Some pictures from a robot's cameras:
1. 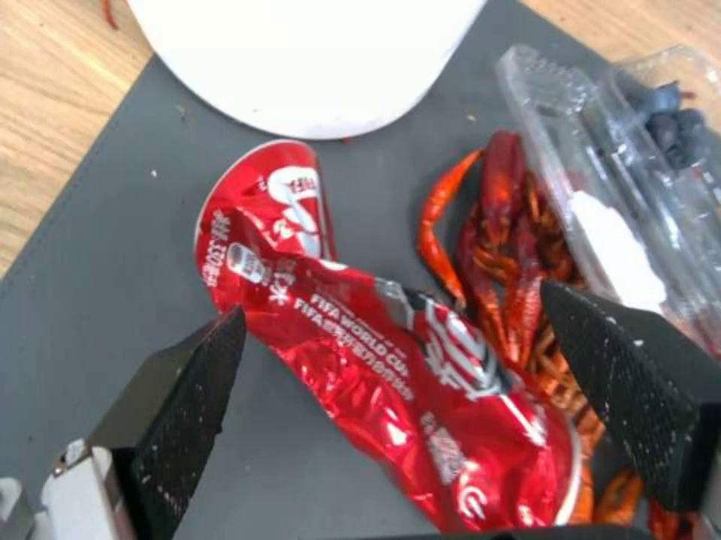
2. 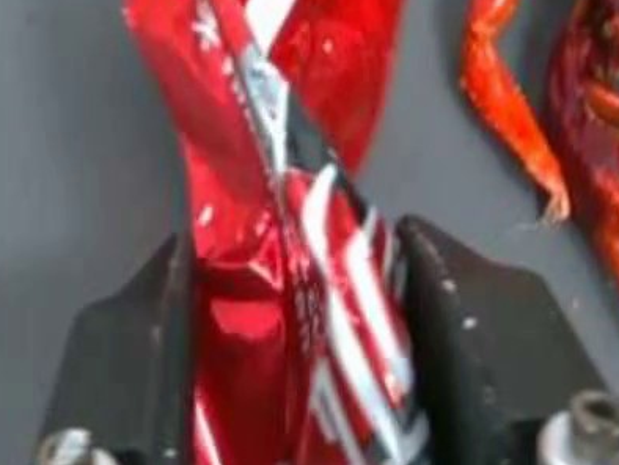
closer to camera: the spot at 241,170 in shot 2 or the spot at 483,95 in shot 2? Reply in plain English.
The spot at 241,170 in shot 2, by the look of it.
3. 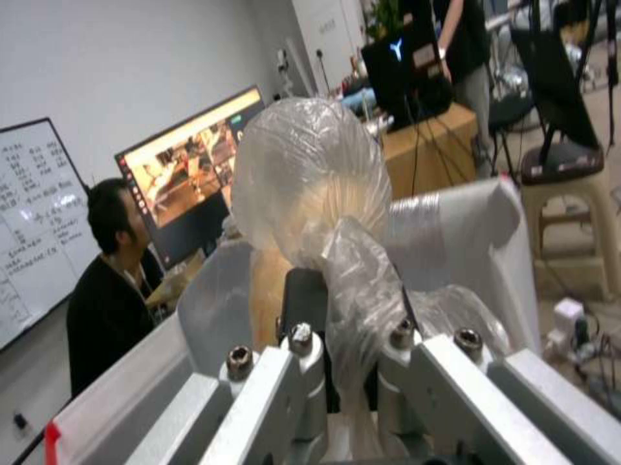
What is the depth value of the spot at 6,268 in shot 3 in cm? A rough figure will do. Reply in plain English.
That's 182 centimetres.
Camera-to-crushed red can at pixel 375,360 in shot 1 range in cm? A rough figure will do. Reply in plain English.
Roughly 13 centimetres.
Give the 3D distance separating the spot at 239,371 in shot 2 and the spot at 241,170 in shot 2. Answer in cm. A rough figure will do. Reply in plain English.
About 2 centimetres, straight-line.
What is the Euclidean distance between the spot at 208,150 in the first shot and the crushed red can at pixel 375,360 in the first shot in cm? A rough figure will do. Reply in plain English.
That's roughly 12 centimetres.
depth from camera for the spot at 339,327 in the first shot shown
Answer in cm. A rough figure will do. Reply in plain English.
Looks like 13 centimetres.
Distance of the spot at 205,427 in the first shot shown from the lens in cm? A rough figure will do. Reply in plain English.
Somewhere near 9 centimetres.
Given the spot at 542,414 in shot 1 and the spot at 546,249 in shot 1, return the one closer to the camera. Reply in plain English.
Closer: the spot at 542,414 in shot 1
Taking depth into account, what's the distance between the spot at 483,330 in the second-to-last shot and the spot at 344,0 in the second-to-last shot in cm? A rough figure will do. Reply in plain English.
My estimate is 5 centimetres.
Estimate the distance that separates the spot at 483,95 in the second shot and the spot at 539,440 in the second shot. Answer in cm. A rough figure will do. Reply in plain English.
I get 10 centimetres.
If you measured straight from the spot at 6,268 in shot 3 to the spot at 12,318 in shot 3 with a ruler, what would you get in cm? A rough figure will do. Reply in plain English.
~23 centimetres
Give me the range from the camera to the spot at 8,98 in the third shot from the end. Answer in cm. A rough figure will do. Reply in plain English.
It's roughly 17 centimetres from the lens.
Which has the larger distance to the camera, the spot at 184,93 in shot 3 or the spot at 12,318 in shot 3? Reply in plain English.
The spot at 184,93 in shot 3, I'd say.
